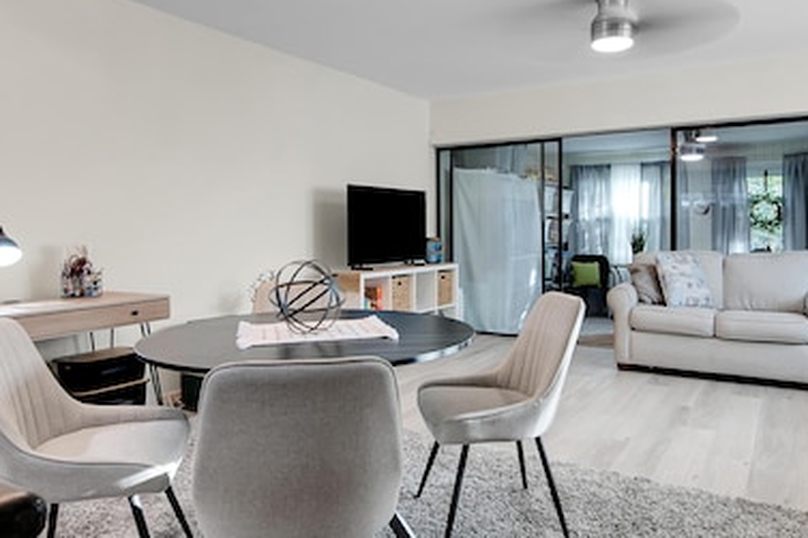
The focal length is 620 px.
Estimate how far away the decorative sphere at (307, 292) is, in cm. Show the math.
Edge pixels: (307, 260), (307, 333)
Real size ~ 27.7 cm
Size in pixels = 333 - 260 = 73 px
Depth = focal length * real size / size in pixels = 620 * 27.7 / 73 = 235.3 cm
